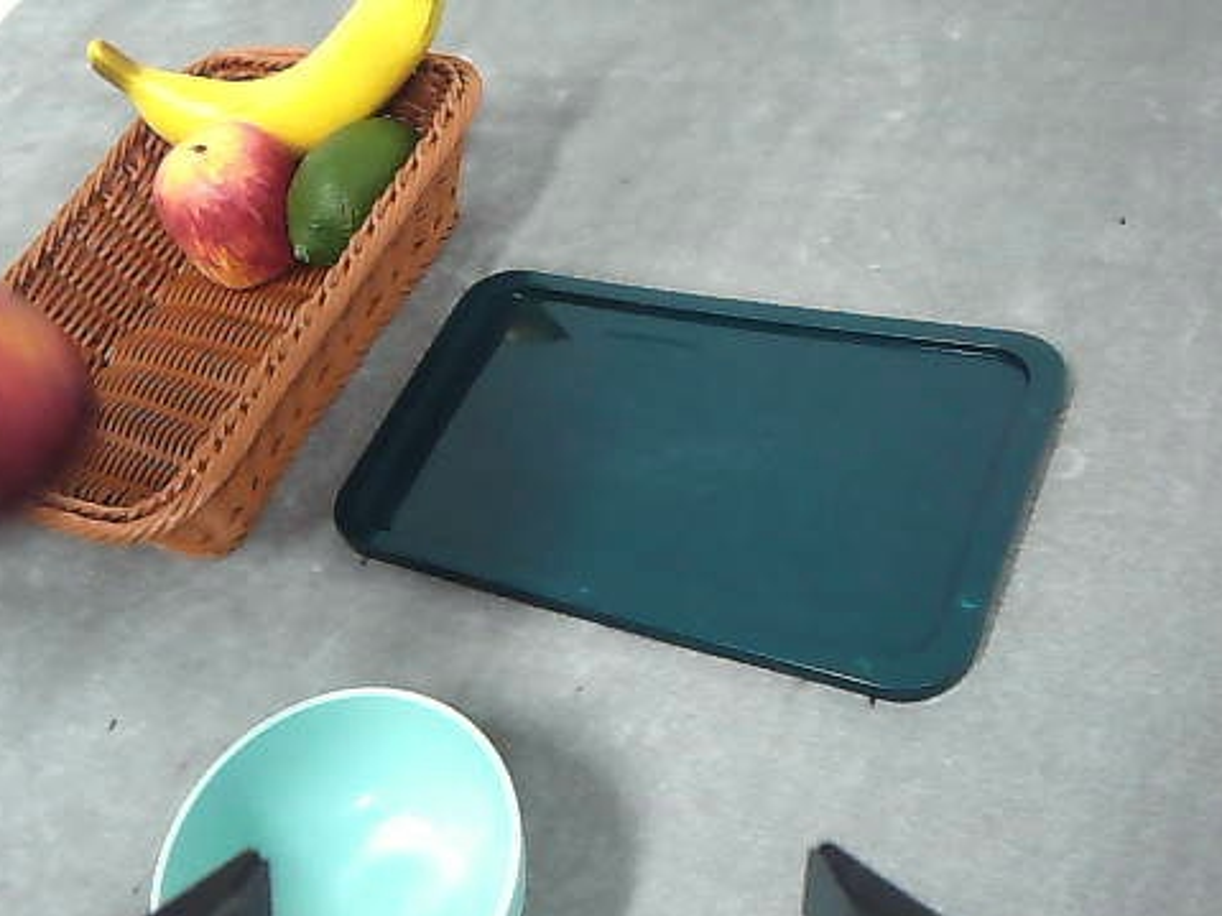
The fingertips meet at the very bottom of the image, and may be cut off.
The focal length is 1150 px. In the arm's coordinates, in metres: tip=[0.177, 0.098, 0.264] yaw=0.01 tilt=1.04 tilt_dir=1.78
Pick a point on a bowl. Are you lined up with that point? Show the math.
Bowl: at (350, 868)
Where the gripper would land if it went straight down: below the image
Gap right in the image ≈ -0.144 m
Gap up in the image ≈ 0.117 m
Image right, in the arm's axes = (cos(yaw), sin(yaw)) = (cos(0.01), sin(0.01)) = (1.000, 0.010)
Image up, in the arm's axes = (-sin(yaw), cos(yaw)) = (-0.010, 1.000)
Move = gap right · image right + gap up · image up = -0.144 · (1.000, 0.010) + 0.117 · (-0.010, 1.000) = (-0.145, 0.116) m
Target = tip + move = (0.177, 0.098) + (-0.145, 0.116) = (0.032, 0.214) m
Distance to move = √((-0.145)² + 0.116²) = 0.186 m
Lined up (within 0.02 m)? 0.186 ≥ 0.02, so no
